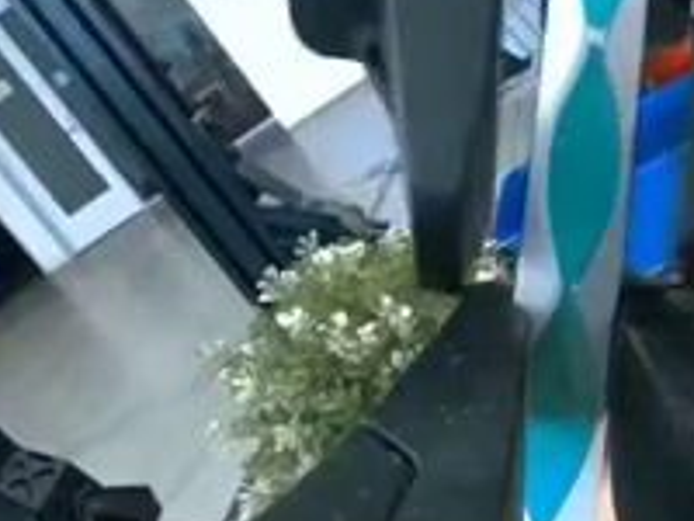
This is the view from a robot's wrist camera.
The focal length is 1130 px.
[request] Depth check: is the point at (x=435, y=515) in front of the point at (x=459, y=154) from the camera's point of view?
[reply] Yep.
[request] If I'm looking through this camera, how far away is the point at (x=366, y=359)? Report lengths in inches. A rough figure will do.
[reply] About 20 in from the camera.
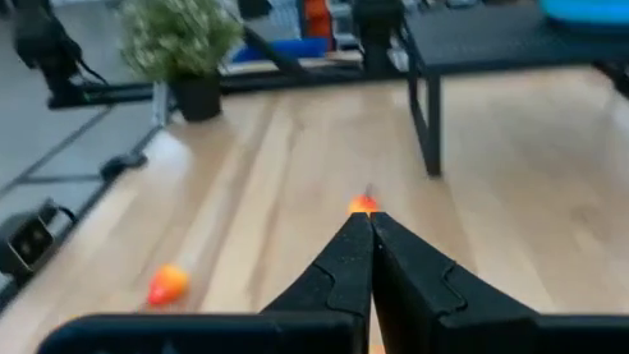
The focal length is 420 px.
[request] Depth check: is the point at (x=317, y=95) in front of the point at (x=171, y=156) from the camera's point of view?
[reply] Nope.
[request] If I'm looking through this camera, how far away is the point at (x=367, y=230)? Report lengths in inches. A rough figure will do.
[reply] About 4 in from the camera.
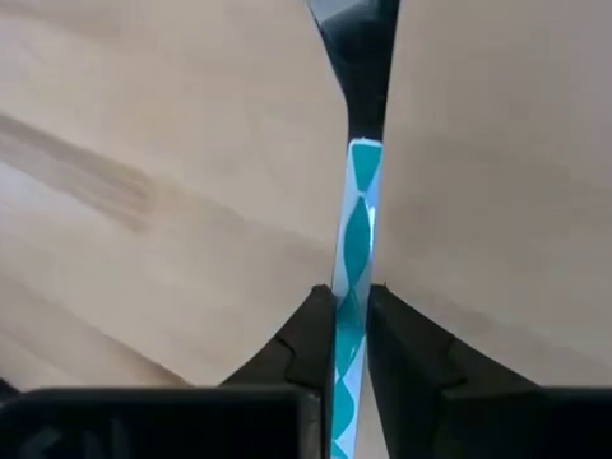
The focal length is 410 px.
[request] Depth check: is the point at (x=444, y=40) in front of the point at (x=68, y=105) from the camera's point of view?
[reply] Yep.
[request] If I'm looking through this camera, how far away is the point at (x=604, y=68)? Report lengths in inches. A rough figure will do.
[reply] About 4 in from the camera.
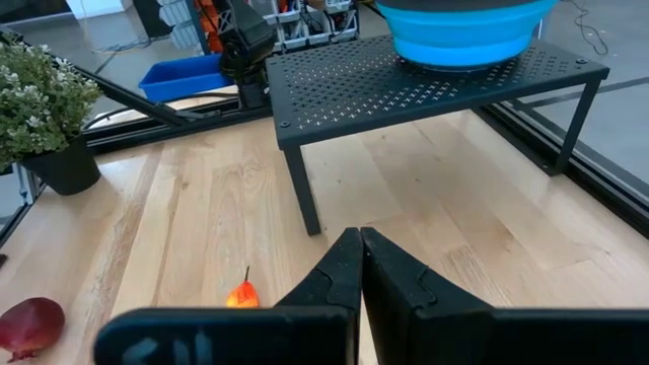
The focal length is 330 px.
[request] Depth check: is the point at (x=237, y=271) in front of the point at (x=630, y=60) from the camera's point of view?
[reply] Yep.
[request] If I'm looking through this camera, how far away is the point at (x=88, y=19)? Report lengths in inches. A rough figure will do.
[reply] About 174 in from the camera.
